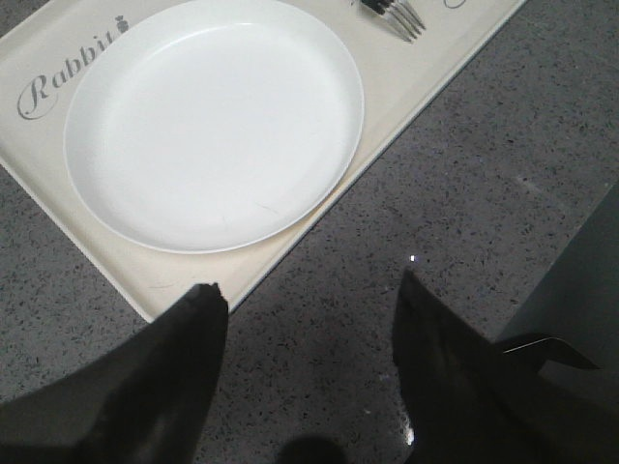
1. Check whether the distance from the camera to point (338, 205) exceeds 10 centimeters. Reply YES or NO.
YES
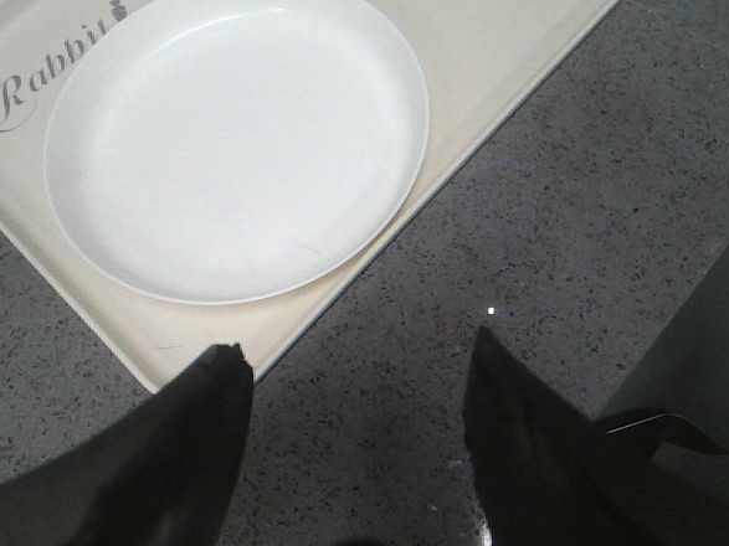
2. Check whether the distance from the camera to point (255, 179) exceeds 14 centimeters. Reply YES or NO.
YES
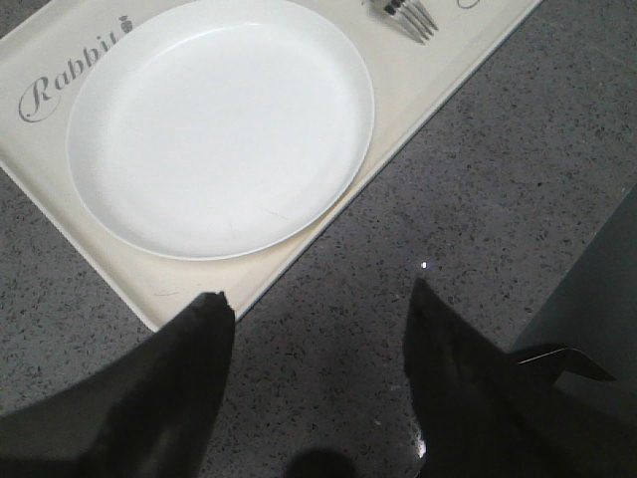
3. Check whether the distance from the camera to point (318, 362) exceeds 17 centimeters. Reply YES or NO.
YES
